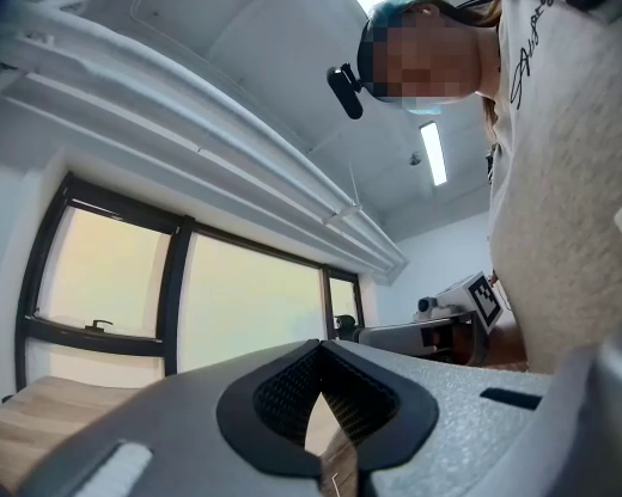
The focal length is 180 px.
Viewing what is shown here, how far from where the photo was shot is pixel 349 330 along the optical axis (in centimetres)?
165.0

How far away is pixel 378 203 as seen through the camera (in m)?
3.375

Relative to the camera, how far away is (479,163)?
2.297 metres

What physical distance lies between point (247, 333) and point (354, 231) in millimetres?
1442

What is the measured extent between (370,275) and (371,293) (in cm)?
28.2

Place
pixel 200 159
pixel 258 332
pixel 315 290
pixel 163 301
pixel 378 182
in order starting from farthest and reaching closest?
pixel 378 182 → pixel 315 290 → pixel 258 332 → pixel 200 159 → pixel 163 301

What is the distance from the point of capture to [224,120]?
0.742 metres

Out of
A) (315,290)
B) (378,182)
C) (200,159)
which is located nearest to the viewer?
(200,159)

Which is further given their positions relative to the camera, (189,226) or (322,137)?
(322,137)

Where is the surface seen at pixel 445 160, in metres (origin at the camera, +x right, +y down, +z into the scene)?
(2.145, -1.439, 2.358)

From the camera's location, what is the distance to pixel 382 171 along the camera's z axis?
263.5 cm

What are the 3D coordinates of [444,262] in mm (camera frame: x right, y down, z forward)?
(2278, 224, 2674)

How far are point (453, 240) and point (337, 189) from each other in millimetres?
2637

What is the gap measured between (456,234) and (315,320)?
2793mm

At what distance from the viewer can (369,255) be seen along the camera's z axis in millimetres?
2647

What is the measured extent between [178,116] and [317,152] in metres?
1.826

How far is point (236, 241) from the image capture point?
142.9cm

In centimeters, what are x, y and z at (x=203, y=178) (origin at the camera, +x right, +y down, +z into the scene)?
(-69.2, -45.5, 105.3)

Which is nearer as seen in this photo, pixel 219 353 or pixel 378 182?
pixel 219 353

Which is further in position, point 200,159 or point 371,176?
point 371,176

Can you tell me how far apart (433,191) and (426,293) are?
1.943 m

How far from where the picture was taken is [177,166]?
930mm

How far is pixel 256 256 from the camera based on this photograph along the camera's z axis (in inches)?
62.95
